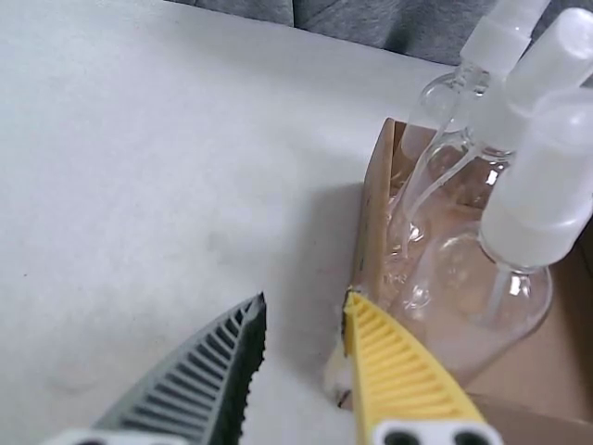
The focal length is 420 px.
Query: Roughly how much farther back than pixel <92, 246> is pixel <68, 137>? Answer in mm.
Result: 34mm
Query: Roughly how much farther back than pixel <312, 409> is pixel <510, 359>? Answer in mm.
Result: 28mm
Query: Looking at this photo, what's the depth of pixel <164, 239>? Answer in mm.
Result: 210mm
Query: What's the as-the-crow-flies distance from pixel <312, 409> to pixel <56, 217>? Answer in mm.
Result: 151mm
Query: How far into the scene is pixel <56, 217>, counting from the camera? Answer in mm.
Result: 206mm
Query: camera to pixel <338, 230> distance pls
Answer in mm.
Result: 232mm
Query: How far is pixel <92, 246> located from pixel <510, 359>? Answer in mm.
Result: 210mm
